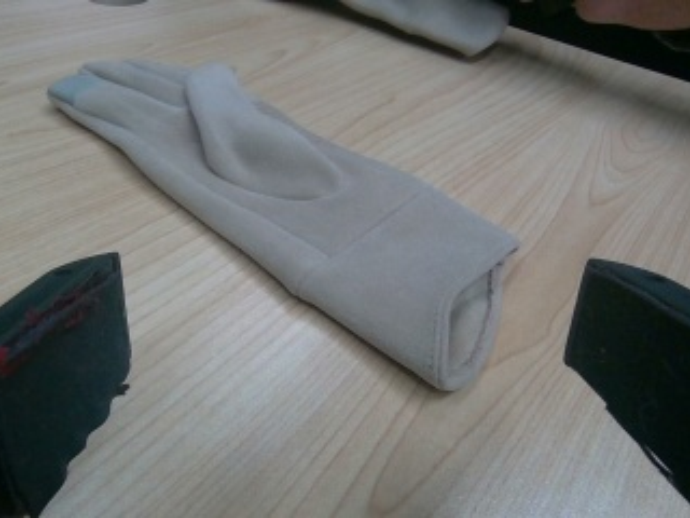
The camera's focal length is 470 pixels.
Between the spot at pixel (244, 139) and the spot at pixel (188, 309), the one closer to the camera is the spot at pixel (188, 309).
The distance from the camera to the beige glove near (279, 184) is 205 millimetres.
Along the camera's viewing axis, the spot at pixel (343, 167) is 220 millimetres out.
The distance from the camera to the spot at pixel (598, 225) comes out to 222 millimetres.
Of the spot at pixel (494, 139) and the spot at pixel (408, 331), the shallower in depth is the spot at pixel (408, 331).
The spot at pixel (663, 333) appears at a camera distance of 74 millimetres.
A straight line from the beige glove near (279, 184) to the spot at pixel (343, 167) would be 34 millimetres long.
